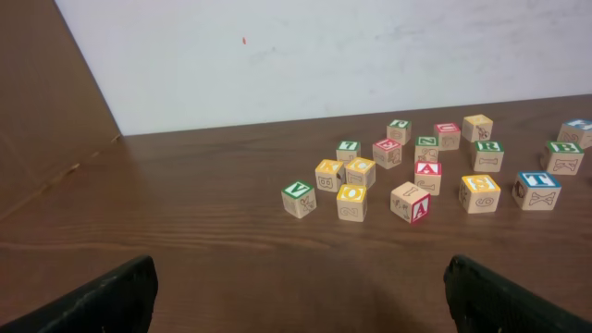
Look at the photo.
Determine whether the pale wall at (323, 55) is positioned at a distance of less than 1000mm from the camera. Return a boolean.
True
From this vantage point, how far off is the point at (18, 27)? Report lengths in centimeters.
51.2cm
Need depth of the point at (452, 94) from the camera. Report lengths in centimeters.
56.5cm
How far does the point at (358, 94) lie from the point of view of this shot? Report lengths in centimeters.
58.9cm
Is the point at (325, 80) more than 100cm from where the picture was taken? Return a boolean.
False
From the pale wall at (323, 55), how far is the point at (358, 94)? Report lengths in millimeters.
101mm
